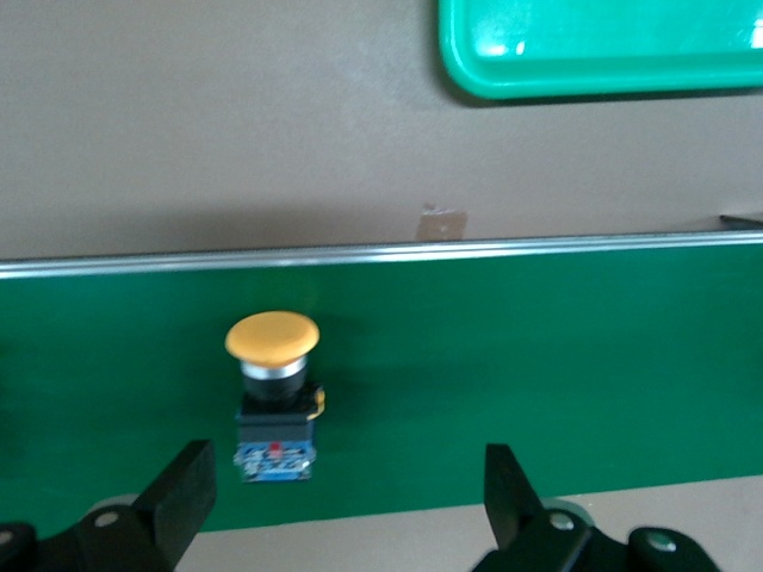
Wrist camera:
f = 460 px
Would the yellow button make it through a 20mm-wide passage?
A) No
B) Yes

A)

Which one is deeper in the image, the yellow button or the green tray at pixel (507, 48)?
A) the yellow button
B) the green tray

B)

